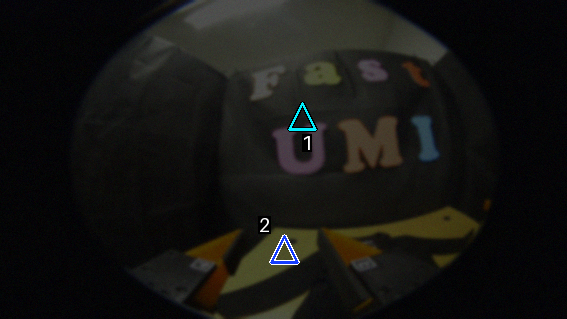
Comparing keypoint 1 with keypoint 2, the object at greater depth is keypoint 1.
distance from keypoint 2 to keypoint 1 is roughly 76.6 centimeters
